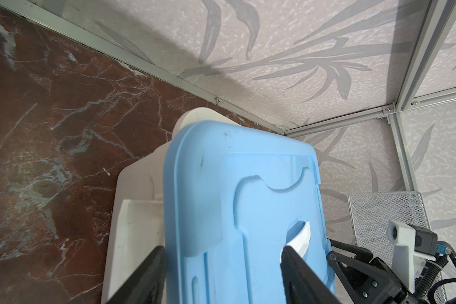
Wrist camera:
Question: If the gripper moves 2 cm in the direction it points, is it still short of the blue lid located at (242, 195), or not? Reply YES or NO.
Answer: YES

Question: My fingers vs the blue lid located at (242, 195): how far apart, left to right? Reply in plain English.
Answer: From here, 1.6 cm to the right.

